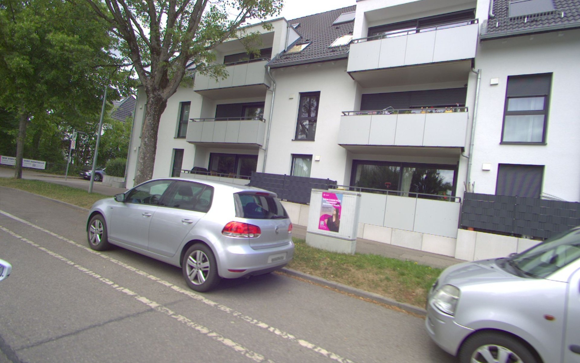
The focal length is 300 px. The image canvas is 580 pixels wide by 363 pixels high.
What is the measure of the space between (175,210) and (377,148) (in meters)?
8.66

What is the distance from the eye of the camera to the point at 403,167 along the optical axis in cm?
1215

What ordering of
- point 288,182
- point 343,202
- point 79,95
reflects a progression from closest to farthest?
point 343,202 → point 288,182 → point 79,95

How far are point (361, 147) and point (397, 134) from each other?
4.49 feet

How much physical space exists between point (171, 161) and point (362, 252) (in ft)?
46.8

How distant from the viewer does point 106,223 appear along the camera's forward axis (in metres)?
5.09

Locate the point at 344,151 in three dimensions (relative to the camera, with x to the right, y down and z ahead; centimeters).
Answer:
(222, -156, 1253)

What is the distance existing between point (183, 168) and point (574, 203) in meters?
17.1

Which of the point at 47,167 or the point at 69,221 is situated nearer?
the point at 69,221

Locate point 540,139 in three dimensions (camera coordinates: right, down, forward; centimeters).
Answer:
(796, -154, 953)

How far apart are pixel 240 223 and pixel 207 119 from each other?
15214mm

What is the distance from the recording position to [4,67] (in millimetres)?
13809

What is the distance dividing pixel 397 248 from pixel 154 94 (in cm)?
938

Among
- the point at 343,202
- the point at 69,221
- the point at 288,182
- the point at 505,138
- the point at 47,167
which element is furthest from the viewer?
the point at 47,167

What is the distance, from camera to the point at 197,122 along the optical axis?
17417mm

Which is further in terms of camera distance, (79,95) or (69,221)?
(79,95)

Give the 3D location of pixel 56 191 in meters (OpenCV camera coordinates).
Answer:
(-10.39, 0.07, 13.20)

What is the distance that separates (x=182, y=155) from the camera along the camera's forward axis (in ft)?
59.7

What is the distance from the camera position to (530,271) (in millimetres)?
2775

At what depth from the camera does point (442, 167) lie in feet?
37.5

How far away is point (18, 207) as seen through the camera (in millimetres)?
8779

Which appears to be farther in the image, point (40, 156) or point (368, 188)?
point (40, 156)

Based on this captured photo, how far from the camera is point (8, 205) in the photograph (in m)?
8.79
